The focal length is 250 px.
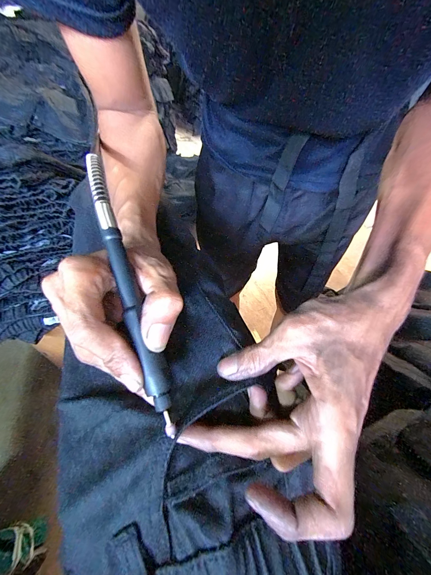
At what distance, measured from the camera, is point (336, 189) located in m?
0.42

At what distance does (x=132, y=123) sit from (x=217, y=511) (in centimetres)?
39.3

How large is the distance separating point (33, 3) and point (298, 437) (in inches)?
15.18

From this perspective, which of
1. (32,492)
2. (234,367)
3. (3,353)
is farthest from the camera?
(3,353)

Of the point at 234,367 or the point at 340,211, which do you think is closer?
the point at 234,367

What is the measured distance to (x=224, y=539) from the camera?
0.14 meters

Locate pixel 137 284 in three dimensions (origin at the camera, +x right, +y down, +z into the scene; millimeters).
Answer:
(-56, -2, 180)

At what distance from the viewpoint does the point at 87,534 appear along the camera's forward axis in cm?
14.9

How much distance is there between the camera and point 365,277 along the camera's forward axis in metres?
0.19

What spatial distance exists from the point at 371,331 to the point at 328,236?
377 mm

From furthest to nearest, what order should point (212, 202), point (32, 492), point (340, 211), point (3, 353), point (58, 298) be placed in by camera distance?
point (3, 353)
point (32, 492)
point (212, 202)
point (340, 211)
point (58, 298)

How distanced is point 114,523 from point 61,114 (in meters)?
1.40

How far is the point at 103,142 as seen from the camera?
0.31 meters

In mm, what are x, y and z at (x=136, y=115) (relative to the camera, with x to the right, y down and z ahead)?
(-102, -221, 323)

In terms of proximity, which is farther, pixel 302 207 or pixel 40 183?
pixel 40 183

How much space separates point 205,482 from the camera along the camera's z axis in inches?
5.93

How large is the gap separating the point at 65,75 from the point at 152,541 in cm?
172.8

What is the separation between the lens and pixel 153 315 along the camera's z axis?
0.16 m

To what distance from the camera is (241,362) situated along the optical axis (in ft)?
0.61

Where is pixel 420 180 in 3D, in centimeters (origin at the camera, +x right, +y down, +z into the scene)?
(17.5, -9.1, 21.4)

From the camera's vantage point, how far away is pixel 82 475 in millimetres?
166

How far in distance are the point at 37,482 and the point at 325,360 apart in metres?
1.16

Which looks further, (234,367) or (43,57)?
(43,57)
